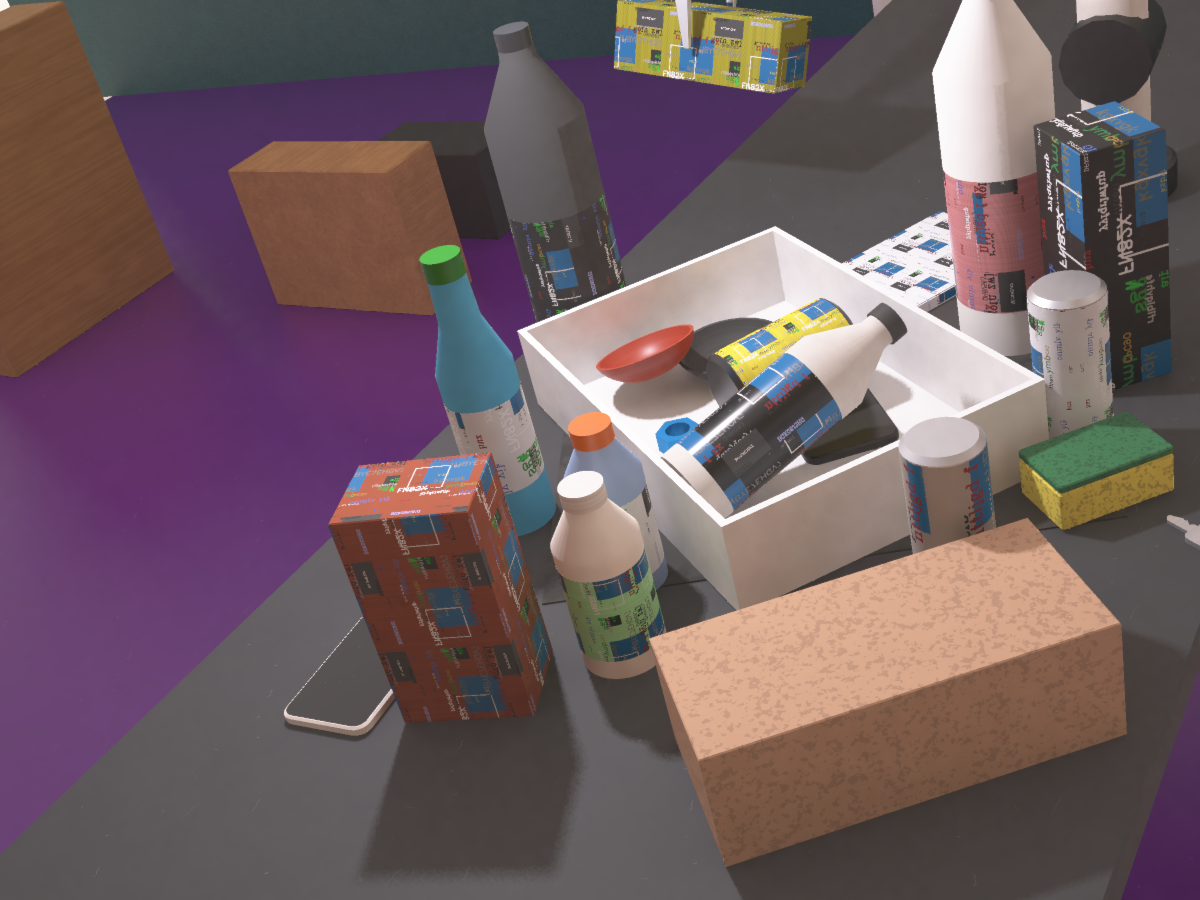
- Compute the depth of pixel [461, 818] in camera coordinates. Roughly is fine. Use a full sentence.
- The camera's distance to pixel [461, 818] comes out to 91 cm.
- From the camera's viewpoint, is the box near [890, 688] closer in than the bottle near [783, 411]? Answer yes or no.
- Yes
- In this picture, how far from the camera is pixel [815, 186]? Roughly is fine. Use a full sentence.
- The camera is separated from pixel [815, 186] by 160 cm.
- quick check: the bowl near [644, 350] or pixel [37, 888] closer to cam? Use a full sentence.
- Between the bowl near [644, 350] and pixel [37, 888], the one that comes first in depth is pixel [37, 888].
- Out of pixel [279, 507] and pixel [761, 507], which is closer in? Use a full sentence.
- From the camera's viewpoint, the closer of pixel [279, 507] and pixel [761, 507] is pixel [761, 507].
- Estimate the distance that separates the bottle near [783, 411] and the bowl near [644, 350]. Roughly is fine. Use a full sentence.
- The estimated distance from the bowl near [644, 350] to the bottle near [783, 411] is 26 cm.
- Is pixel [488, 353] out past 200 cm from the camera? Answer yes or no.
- No
